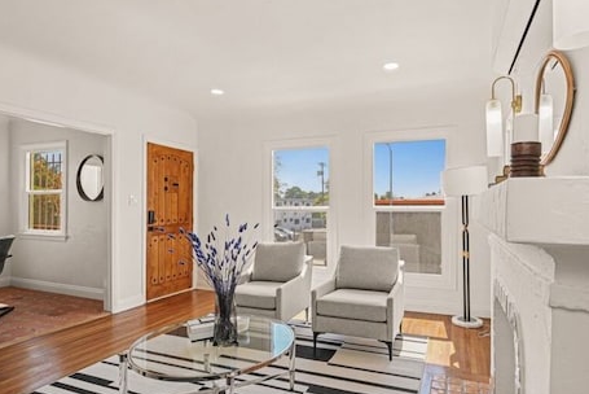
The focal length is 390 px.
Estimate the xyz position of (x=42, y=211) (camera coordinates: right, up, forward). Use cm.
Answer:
(-365, -22, 592)

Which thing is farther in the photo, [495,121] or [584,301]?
[495,121]

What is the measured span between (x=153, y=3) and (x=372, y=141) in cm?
285

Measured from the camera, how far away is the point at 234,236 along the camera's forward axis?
5.55m

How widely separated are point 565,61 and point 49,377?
3.51m

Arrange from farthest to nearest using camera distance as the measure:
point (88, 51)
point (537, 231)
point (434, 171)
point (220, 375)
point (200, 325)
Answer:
point (434, 171), point (88, 51), point (200, 325), point (220, 375), point (537, 231)

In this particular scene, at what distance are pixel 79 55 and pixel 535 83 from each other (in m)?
3.64

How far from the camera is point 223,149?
5.67 metres

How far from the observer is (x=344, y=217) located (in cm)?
479

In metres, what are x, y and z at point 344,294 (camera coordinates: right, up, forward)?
(0.45, -0.84, 3.30)

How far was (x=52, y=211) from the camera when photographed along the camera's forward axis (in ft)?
19.2

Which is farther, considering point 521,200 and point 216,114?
point 216,114

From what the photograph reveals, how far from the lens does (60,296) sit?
5.42m

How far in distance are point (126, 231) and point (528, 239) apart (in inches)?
183

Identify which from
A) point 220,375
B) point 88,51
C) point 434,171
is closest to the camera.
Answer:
point 220,375

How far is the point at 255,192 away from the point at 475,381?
364cm

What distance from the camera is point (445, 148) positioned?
169 inches

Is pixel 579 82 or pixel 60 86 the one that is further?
pixel 60 86

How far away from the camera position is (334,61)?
11.5ft

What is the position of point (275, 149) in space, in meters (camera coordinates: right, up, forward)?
(-0.25, 0.65, 5.33)

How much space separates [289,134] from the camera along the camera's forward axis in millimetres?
5185

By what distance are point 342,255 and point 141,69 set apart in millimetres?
2683

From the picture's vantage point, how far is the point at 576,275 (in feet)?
2.74
